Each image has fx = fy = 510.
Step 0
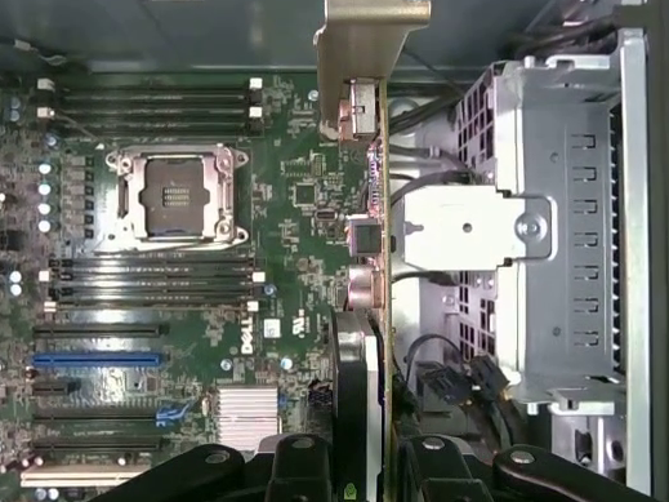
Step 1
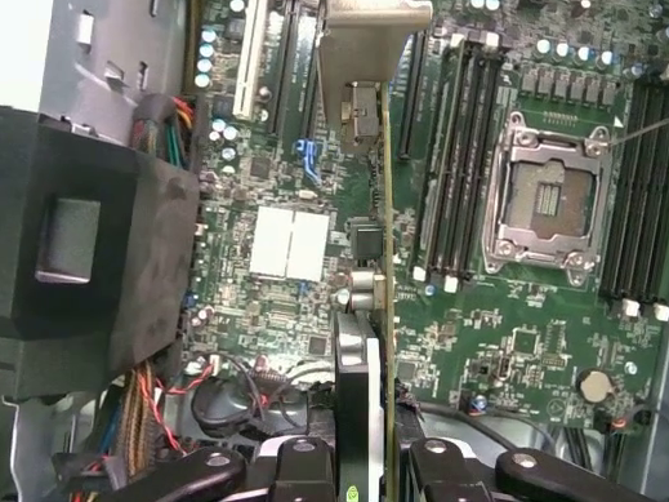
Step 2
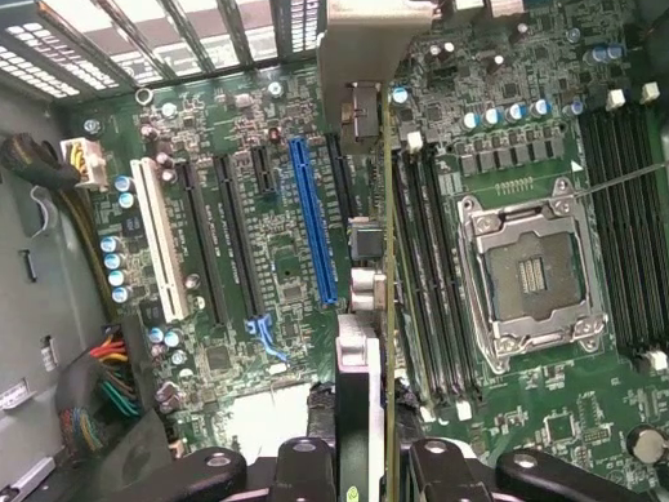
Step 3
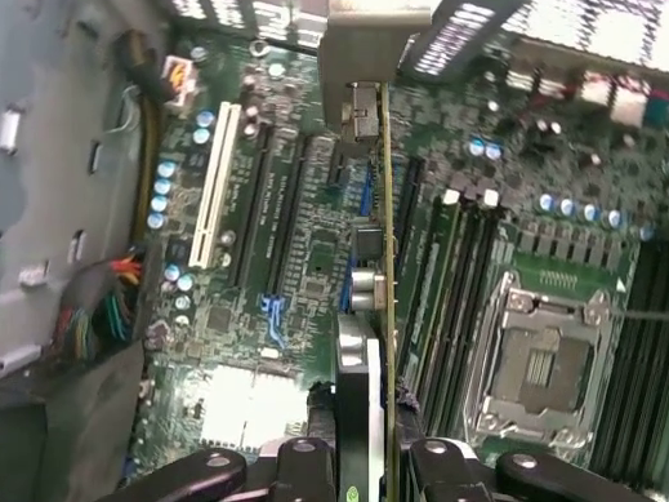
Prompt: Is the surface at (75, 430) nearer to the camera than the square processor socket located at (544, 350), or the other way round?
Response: The surface at (75, 430)

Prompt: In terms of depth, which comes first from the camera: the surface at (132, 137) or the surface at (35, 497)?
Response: The surface at (35, 497)

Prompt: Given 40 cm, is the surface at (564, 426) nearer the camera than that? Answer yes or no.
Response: Yes

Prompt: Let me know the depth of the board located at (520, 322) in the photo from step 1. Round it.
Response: 33 cm

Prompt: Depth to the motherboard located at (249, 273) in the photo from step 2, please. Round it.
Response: 27 cm

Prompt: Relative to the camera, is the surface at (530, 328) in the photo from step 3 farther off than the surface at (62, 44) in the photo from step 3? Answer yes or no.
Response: Yes

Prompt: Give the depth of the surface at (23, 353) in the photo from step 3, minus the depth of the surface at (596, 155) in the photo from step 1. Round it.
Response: -14 cm

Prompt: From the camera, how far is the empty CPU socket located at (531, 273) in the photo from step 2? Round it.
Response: 29 cm

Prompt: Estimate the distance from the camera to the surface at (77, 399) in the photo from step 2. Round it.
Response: 21 cm

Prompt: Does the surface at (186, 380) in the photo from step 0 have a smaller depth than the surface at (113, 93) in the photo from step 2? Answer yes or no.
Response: No

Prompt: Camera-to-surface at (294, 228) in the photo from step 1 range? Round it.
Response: 31 cm

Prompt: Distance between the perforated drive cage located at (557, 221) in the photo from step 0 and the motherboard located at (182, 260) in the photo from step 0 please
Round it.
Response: 25 cm

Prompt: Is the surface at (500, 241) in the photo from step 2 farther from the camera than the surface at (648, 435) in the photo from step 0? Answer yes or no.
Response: Yes

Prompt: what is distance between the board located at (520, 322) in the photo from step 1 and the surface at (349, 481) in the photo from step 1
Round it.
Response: 23 cm

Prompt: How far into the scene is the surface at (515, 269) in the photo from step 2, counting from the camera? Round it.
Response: 29 cm

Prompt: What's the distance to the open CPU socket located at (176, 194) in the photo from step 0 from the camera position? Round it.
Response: 37 cm

